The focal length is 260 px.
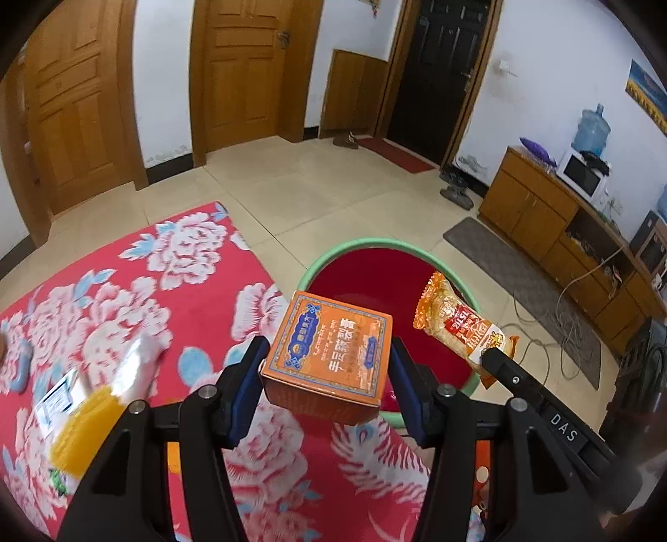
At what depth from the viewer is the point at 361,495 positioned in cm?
14.3

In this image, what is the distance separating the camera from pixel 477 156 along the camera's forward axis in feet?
5.855

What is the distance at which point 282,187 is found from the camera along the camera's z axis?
145.0cm

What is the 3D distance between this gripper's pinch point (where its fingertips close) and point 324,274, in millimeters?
207

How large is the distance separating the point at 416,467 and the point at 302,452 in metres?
0.096

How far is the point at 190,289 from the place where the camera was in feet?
0.813

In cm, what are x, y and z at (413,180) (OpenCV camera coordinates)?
(64.5, -74.0, 181.7)

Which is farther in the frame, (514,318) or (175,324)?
(514,318)

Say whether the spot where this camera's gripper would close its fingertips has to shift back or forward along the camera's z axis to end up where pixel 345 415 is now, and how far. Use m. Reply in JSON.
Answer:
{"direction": "back", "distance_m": 0.028}

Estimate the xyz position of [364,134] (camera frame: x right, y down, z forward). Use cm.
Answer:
(36.2, -151.7, 243.9)

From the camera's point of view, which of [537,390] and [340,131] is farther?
[340,131]

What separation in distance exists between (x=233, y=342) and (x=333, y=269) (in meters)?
0.171

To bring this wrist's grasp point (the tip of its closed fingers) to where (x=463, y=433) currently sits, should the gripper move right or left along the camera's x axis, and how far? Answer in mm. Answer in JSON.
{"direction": "right", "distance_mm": 38}

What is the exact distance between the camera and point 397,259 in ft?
1.201

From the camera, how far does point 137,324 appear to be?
20.7 cm

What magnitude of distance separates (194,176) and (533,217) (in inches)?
87.38

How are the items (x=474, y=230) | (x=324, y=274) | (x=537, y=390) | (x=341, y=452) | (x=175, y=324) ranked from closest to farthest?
(x=537, y=390), (x=341, y=452), (x=175, y=324), (x=324, y=274), (x=474, y=230)

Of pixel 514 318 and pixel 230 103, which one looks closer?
pixel 514 318

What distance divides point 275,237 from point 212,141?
1.230 meters

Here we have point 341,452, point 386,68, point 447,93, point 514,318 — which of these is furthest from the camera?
point 386,68

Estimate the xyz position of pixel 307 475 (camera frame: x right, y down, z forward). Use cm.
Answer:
(-1.7, 15.1, 15.1)

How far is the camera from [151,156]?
1.227 metres

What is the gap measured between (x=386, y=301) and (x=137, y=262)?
385 mm

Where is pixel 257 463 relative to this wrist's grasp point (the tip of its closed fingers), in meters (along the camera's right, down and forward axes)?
(-0.055, 0.108, 0.021)

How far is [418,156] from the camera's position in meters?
2.285

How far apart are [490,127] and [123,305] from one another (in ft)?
7.928

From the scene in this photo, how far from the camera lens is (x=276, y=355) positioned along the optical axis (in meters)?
0.095
